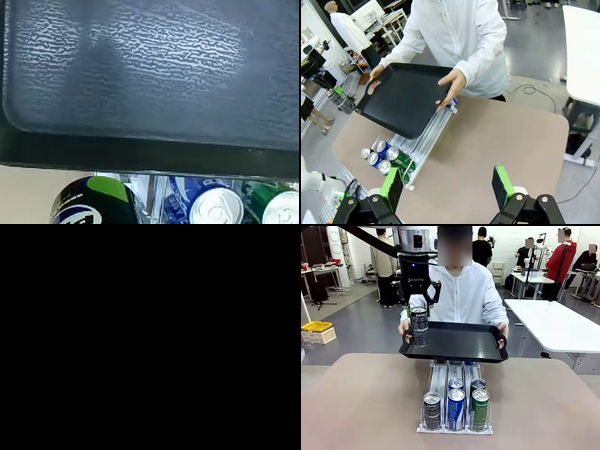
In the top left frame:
Q: Would you say the spot at 75,76 lies more than 200 mm from where the camera is?
A: Yes.
Q: Measure the spot at 75,76 to the spot at 83,91, straight line.
A: ~14 mm.
Q: Could you work out the distance between the spot at 254,72 and the spot at 283,49?
A: ~33 mm.
Q: In this picture, how far from the camera is the spot at 292,130?
A: ~357 mm.
